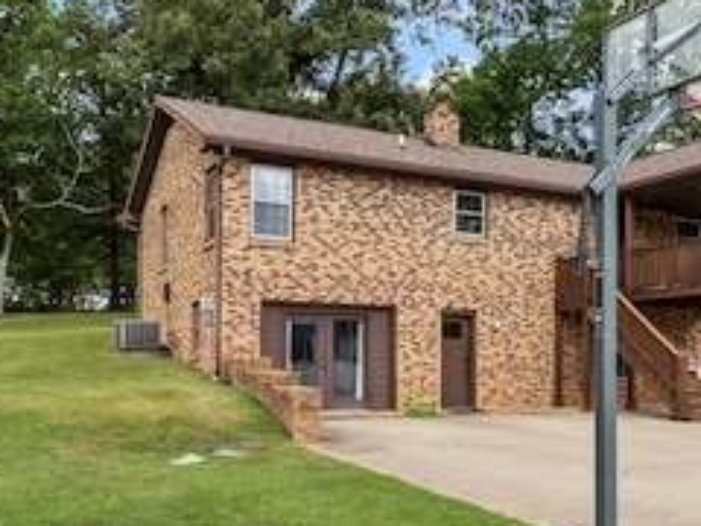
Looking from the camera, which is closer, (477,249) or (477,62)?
(477,249)

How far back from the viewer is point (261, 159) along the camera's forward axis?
52.5ft

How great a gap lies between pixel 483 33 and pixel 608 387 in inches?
1400

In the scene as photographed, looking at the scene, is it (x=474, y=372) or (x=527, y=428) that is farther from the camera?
(x=474, y=372)

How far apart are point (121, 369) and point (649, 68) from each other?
12.5 meters

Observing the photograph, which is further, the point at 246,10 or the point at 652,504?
the point at 246,10

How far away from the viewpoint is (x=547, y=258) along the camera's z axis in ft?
60.1

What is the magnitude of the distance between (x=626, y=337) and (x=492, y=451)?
22.1 feet

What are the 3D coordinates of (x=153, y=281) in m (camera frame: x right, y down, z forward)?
(-4.86, 0.58, 22.42)

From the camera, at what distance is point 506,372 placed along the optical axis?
17633 mm

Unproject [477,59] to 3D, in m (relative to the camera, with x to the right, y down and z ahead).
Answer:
(5.98, -9.08, 38.62)

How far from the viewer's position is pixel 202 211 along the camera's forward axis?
17012mm

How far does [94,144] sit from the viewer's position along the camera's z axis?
1507 inches

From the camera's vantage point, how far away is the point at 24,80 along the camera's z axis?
114 feet

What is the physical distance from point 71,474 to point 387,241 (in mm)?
9277

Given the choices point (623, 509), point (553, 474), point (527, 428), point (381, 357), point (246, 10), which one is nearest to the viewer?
point (623, 509)

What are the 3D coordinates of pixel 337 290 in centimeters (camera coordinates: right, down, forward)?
(-16, 58, 1633)

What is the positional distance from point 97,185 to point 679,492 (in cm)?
3441

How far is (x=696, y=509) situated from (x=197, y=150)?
42.1 ft

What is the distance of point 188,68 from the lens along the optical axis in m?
34.6

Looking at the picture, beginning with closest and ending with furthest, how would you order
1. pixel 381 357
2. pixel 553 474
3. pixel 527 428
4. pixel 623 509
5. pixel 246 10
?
pixel 623 509, pixel 553 474, pixel 527 428, pixel 381 357, pixel 246 10

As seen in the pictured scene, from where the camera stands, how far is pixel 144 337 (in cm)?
2024

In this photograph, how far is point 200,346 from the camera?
16.9 meters
